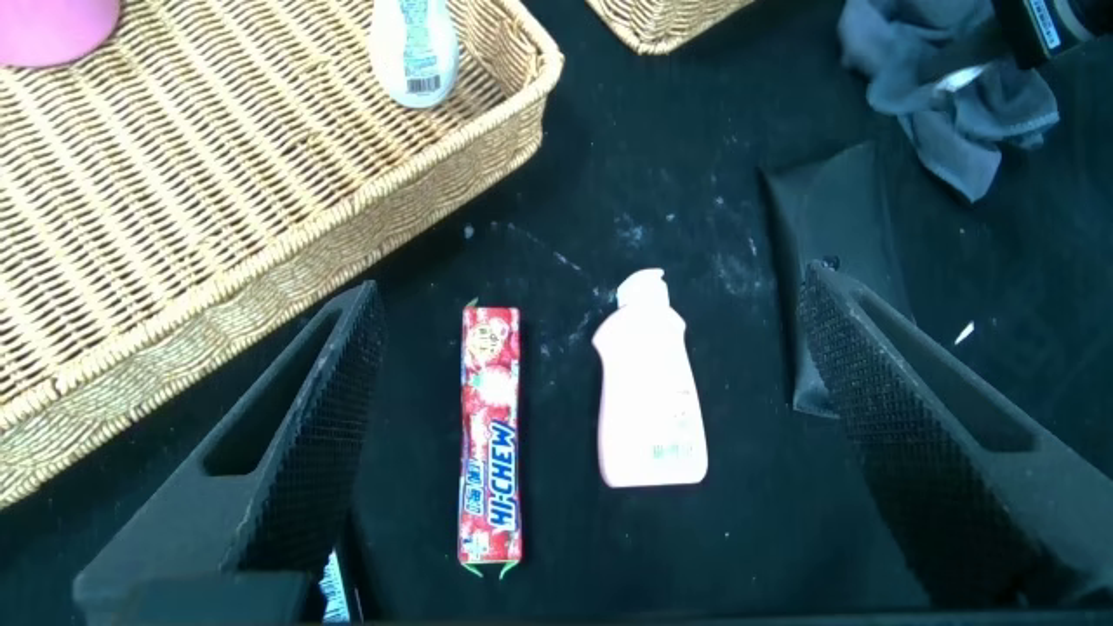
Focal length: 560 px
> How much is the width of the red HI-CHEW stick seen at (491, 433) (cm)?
2.7 centimeters.
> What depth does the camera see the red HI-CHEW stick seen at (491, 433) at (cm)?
27.7 centimeters.
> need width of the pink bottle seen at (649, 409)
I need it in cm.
4.7 centimeters.
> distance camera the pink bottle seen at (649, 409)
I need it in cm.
28.2 centimeters.
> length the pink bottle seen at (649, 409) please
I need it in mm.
115 millimeters.
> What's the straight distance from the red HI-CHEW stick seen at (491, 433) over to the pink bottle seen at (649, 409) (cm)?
8.0 centimeters.
